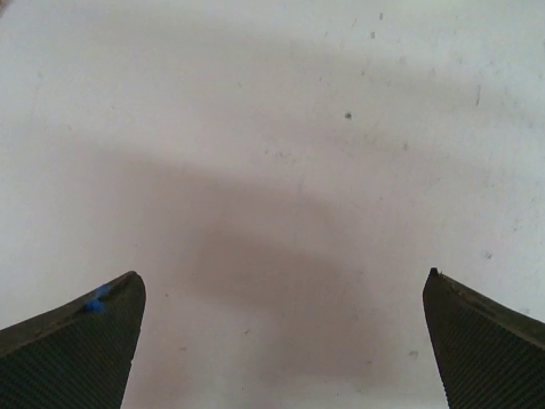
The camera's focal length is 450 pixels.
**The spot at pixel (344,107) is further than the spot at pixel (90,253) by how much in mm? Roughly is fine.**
About 35 mm

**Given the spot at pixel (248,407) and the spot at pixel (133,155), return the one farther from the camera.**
The spot at pixel (133,155)

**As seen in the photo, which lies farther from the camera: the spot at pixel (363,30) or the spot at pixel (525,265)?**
The spot at pixel (363,30)

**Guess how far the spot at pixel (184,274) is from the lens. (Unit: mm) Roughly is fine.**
About 198 mm

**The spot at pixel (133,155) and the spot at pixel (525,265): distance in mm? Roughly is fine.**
About 192 mm

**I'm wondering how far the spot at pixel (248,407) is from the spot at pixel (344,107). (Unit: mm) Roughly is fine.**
About 153 mm

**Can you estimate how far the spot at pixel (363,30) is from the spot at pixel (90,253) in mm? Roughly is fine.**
About 190 mm

